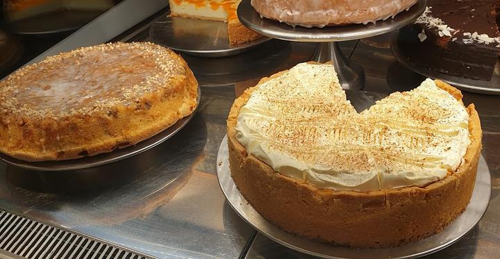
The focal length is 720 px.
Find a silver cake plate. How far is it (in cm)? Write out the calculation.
Position in the image: (198, 37)
Opposite edges: (149, 30), (269, 39)
Size in pixels = sqrt((269 - 149)^2 + (39 - 30)^2) = 120 px
True size ≈ 22.1 cm
Depth = focal length * true size / size in pixels = 720 * 22.1 / 120 = 132.6 cm
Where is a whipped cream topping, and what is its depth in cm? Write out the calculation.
Position in the image: (348, 136)
Opposite edges: (237, 119), (467, 144)
Size in pixels = sqrt((467 - 237)^2 + (144 - 119)^2) = 231 px
True size ≈ 26.6 cm
Depth = focal length * true size / size in pixels = 720 * 26.6 / 231 = 82.9 cm
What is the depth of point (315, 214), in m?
0.80
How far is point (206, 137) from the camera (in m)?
1.09
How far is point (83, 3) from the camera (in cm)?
132.9
